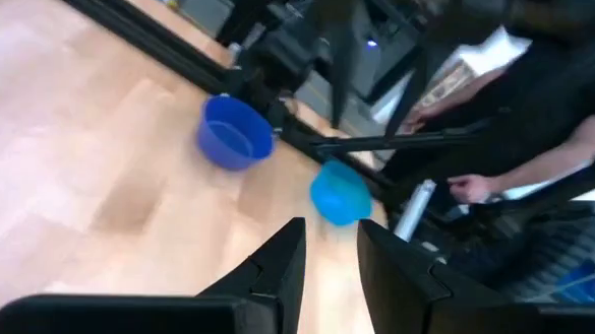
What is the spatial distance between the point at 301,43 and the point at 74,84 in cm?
30.5

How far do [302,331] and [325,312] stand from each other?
0.175 ft

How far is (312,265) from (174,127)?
0.899 feet

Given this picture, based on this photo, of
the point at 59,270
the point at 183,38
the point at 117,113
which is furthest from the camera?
the point at 183,38

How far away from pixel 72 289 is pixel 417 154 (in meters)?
0.602

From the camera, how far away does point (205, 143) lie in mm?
450

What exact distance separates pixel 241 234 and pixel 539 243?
1307mm

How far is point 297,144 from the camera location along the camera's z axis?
61.8 centimetres

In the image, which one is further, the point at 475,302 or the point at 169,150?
the point at 169,150

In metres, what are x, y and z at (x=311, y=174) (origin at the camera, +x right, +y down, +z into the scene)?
(0.026, 0.013, 0.607)

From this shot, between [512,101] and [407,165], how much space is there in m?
0.221

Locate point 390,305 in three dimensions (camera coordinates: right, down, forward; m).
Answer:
(0.022, 0.032, 0.076)

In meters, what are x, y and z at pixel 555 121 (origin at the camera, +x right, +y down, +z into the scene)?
(0.440, -0.078, 0.554)

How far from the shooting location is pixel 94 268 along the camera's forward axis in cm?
28.8

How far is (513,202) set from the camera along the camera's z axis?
719 mm

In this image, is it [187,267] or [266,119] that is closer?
[187,267]

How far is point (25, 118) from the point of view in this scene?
0.330 metres

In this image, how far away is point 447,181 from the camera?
66.7 centimetres

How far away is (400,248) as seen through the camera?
0.081m

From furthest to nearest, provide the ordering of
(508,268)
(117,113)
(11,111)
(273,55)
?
(508,268), (273,55), (117,113), (11,111)

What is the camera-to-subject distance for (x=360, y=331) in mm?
449

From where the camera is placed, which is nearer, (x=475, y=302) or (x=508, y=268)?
(x=475, y=302)

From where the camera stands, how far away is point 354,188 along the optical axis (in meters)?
0.587
